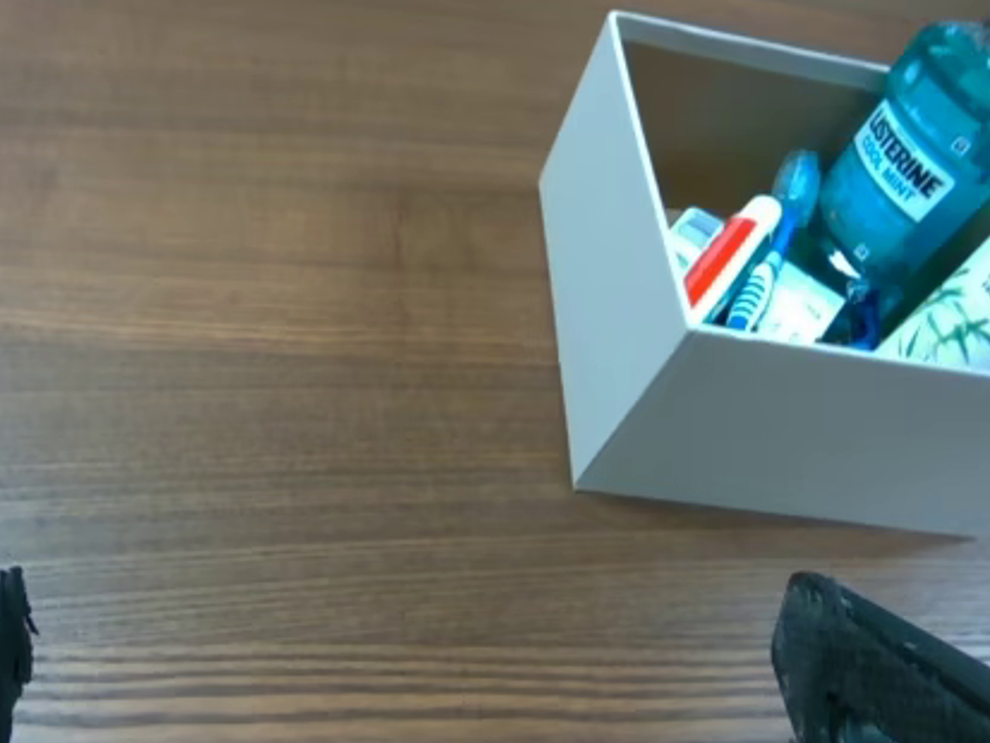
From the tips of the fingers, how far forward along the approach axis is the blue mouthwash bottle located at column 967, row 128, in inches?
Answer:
9.6 in.
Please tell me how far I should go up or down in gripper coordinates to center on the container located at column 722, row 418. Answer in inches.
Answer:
Down 2.6 in.
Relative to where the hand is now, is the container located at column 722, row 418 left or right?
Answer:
Right.
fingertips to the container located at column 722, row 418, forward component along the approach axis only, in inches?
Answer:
5.9 in.
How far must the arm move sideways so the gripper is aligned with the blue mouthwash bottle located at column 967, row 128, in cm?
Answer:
Right 22.4 cm.
